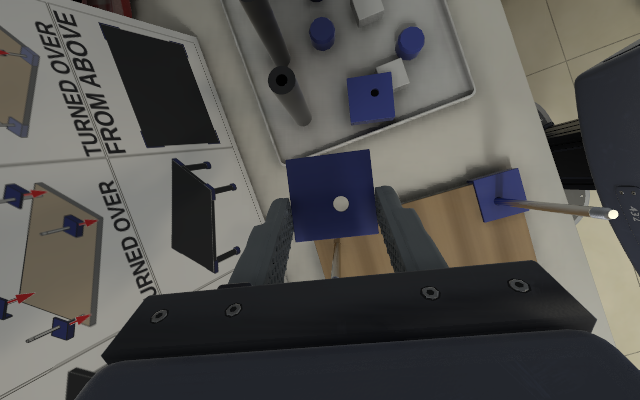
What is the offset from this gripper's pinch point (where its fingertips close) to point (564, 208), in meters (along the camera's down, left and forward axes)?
(0.003, -0.181, 0.046)

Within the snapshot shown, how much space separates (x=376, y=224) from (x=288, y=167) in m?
0.062

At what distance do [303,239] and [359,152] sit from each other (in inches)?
2.40

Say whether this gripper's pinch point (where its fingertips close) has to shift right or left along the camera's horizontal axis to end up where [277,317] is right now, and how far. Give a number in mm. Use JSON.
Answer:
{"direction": "left", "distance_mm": 18}

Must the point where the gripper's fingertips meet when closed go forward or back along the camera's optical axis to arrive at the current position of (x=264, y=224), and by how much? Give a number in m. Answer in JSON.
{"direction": "back", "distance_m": 0.029}

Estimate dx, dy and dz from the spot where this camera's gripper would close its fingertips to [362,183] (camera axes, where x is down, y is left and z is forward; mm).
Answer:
(-14, -17, -6)

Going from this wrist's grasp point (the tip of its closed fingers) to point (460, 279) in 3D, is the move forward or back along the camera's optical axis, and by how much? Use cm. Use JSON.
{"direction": "back", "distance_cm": 9.4}

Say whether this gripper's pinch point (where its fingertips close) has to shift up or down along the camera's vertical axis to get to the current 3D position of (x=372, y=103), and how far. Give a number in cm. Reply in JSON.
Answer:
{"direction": "up", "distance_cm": 11.3}

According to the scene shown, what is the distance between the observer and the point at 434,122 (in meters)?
0.324

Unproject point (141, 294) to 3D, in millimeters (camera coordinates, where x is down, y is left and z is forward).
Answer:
(76, 144, 219)

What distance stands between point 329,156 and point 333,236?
0.047m

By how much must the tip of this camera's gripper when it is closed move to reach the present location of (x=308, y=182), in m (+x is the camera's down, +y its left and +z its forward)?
(-0.014, 0.015, -0.004)

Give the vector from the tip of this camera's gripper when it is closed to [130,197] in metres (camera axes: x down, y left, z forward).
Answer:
(-0.006, 0.169, 0.067)

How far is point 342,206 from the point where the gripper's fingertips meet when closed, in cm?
17.6

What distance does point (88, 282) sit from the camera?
0.641 ft

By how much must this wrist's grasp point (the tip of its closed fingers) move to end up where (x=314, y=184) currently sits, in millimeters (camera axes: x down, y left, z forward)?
(-13, 11, -4)

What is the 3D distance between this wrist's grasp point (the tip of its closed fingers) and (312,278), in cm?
20.7

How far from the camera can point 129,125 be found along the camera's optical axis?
24.6 cm

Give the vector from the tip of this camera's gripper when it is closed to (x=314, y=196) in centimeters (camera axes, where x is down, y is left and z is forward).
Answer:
(-0.6, 1.1, -0.4)

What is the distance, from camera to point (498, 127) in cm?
31.9
